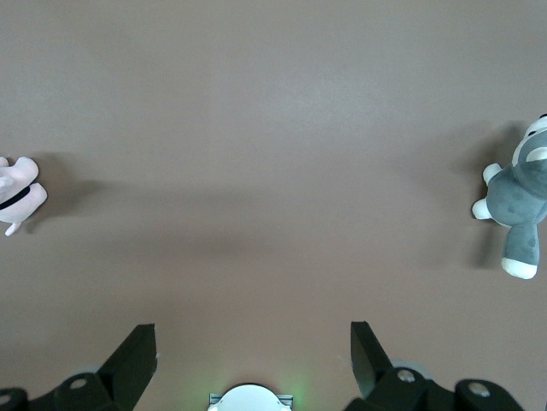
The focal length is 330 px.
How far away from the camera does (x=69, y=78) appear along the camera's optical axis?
0.592 m

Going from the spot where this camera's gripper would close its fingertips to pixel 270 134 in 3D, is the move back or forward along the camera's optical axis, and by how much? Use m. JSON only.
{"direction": "forward", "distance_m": 0.458}

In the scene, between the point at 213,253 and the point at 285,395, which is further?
the point at 285,395

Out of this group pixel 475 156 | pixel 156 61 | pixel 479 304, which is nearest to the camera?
pixel 156 61

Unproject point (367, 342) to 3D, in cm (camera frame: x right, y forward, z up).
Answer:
(3.6, 12.7, -5.2)

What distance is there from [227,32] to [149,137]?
23.7cm

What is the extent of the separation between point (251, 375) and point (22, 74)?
741 millimetres

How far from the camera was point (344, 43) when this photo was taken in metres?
0.593

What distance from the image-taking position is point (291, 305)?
69.4 centimetres

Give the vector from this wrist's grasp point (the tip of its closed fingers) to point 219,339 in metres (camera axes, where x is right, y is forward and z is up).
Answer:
(-0.110, 0.542, -0.224)

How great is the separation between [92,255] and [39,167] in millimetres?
194

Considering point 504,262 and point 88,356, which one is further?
point 88,356

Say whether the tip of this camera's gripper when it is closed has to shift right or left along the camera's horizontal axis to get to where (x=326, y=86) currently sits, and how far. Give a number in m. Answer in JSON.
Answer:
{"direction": "right", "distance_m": 0.104}

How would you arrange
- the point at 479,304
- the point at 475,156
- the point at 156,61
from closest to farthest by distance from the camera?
the point at 156,61 < the point at 475,156 < the point at 479,304

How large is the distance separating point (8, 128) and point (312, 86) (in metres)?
0.567

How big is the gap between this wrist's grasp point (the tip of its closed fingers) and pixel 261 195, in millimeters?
489

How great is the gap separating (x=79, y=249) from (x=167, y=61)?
1.333ft

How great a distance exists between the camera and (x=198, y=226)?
2.147 feet

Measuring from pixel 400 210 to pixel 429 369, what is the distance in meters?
0.376

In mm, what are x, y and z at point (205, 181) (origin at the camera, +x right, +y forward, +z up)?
(-135, 637, 50)

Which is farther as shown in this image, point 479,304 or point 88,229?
point 479,304

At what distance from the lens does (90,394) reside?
98mm

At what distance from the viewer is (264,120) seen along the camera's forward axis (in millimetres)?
617

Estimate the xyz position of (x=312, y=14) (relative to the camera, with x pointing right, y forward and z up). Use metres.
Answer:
(0.065, 0.582, 0.341)

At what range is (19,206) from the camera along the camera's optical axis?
0.576 m

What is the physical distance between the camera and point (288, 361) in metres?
0.721

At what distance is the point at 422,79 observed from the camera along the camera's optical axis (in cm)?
60.9
